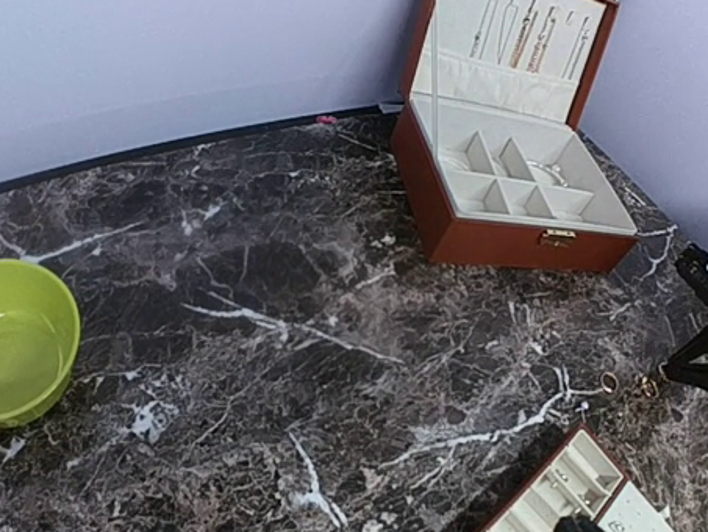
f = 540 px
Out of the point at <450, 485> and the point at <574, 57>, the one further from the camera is the point at <574, 57>.
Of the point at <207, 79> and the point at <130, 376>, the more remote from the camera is the point at <207, 79>.
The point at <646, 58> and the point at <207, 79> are 25.4 inches apart.
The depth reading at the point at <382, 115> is 24.2 inches.
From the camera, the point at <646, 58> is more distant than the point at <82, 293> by 13.4 inches.
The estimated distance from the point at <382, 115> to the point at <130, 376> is 16.5 inches.
